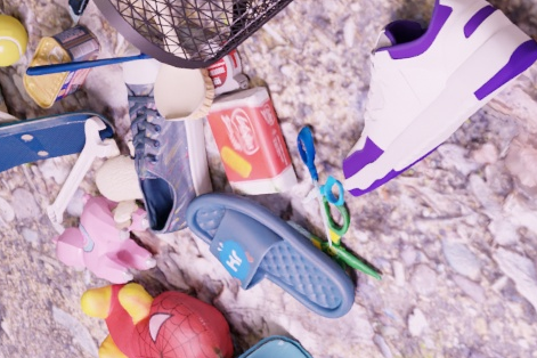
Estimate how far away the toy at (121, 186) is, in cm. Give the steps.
Edge pixels: (109, 157), (129, 227)
True size across the line of sight: about 8.9 cm
Size in pixels = sqrt((129 - 109)^2 + (227 - 157)^2) = 73 px
Focal length: about 1050 px
Depth = focal length * true size / size in pixels = 1050 * 8.9 / 73 = 128.0 cm
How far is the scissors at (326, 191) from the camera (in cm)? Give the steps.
Edge pixels: (304, 126), (341, 242)
True size across the line of sight: about 12.6 cm
Size in pixels = sqrt((341 - 304)^2 + (242 - 126)^2) = 122 px
Depth = focal length * true size / size in pixels = 1050 * 12.6 / 122 = 108.4 cm
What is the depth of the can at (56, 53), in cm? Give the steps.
Edge pixels: (82, 25), (38, 105)
True size across the line of sight: about 11.1 cm
Size in pixels = sqrt((82 - 38)^2 + (105 - 25)^2) = 91 px
Depth = focal length * true size / size in pixels = 1050 * 11.1 / 91 = 128.1 cm
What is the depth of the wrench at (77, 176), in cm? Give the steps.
Edge pixels: (101, 117), (57, 225)
True size across the line of sight: about 14.8 cm
Size in pixels = sqrt((101 - 57)^2 + (225 - 117)^2) = 117 px
Depth = focal length * true size / size in pixels = 1050 * 14.8 / 117 = 132.8 cm
